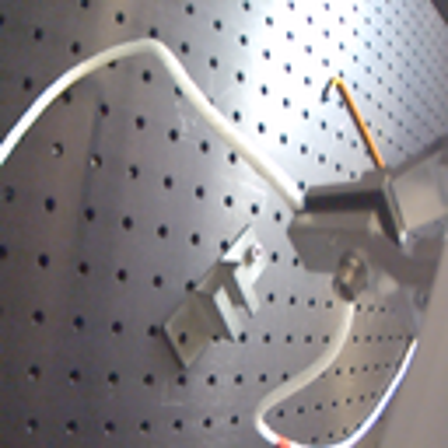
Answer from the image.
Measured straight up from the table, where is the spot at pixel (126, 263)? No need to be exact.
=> 0.00 metres
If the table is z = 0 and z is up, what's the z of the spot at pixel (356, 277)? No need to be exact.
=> 0.16 metres
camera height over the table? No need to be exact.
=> 0.22 metres
